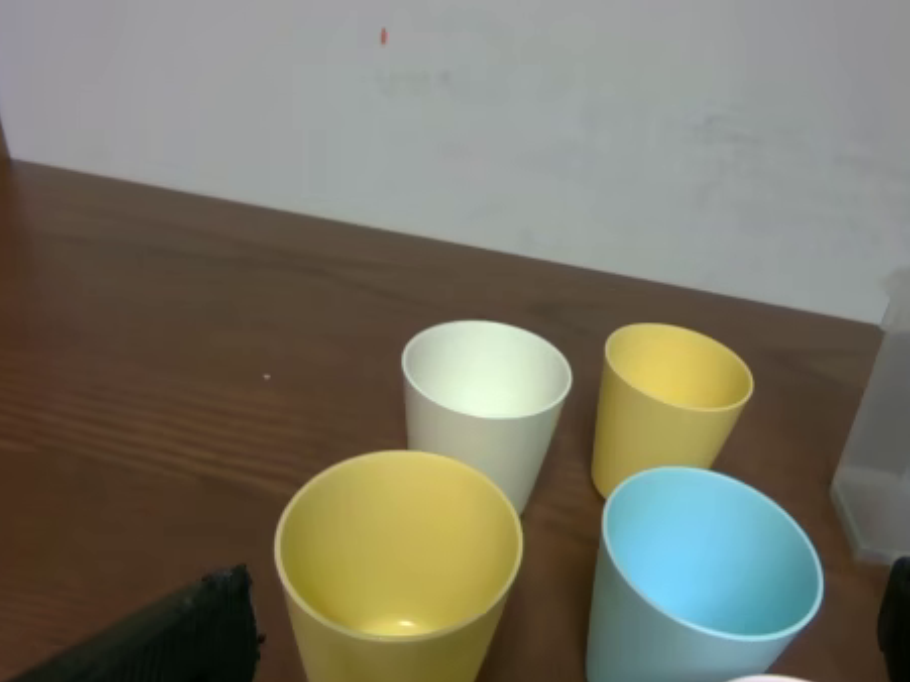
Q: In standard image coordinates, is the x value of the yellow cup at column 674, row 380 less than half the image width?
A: no
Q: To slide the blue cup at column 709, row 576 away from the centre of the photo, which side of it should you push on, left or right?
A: left
